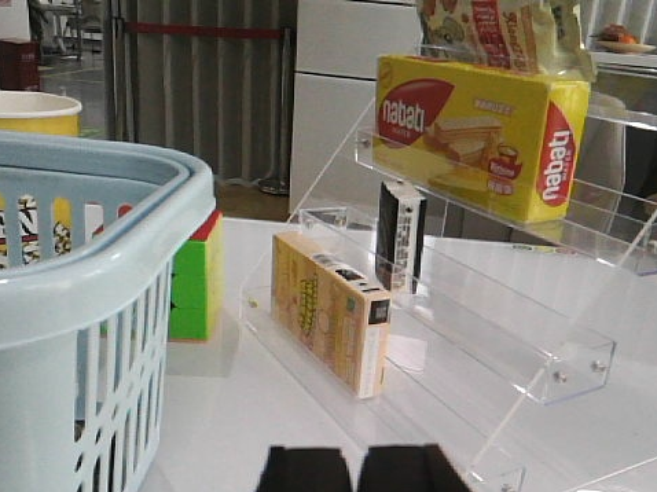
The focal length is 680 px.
Please compare the basket and the pale yellow box @ (488,136) and say which is nearer to the camera.

the basket

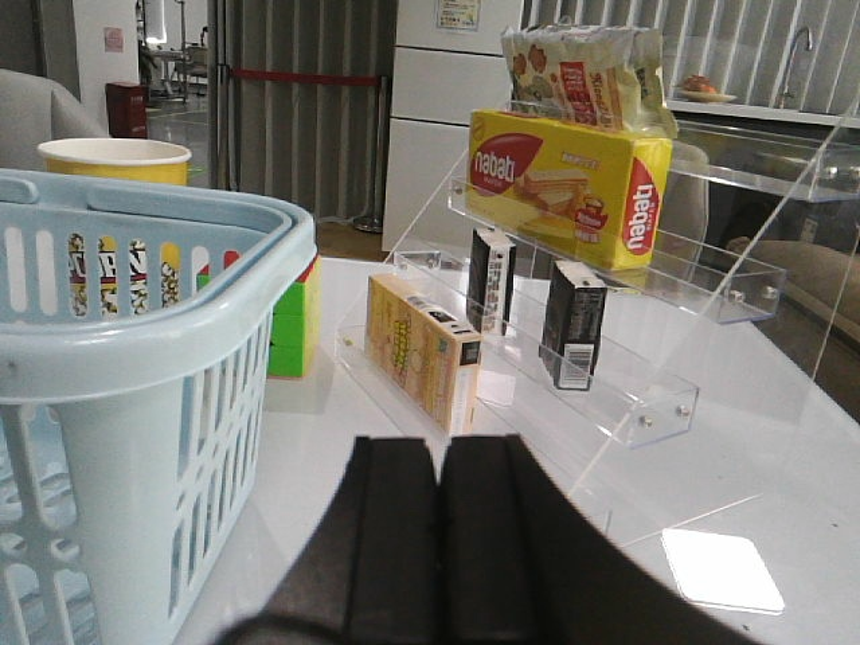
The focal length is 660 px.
Please compare the pale yellow box @ (581,188) and the basket @ (132,368) and say which is nearer to the camera.

the basket

